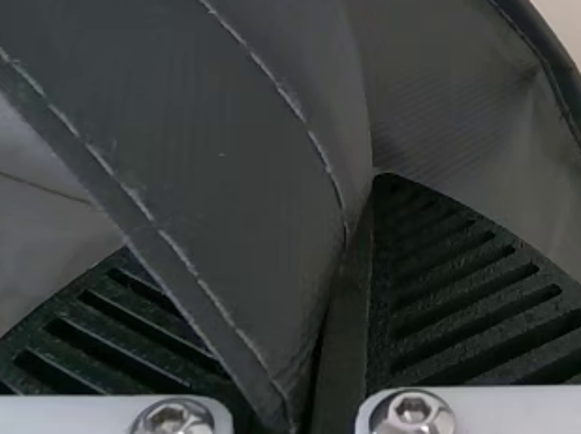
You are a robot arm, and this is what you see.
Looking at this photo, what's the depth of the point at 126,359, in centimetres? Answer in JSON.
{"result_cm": 8.6}
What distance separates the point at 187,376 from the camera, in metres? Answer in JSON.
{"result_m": 0.082}
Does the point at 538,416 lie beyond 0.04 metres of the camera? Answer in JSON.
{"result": true}
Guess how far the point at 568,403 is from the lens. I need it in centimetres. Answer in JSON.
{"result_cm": 6.8}
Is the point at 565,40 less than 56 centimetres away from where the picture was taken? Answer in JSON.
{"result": true}
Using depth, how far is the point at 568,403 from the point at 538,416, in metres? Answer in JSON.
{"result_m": 0.003}
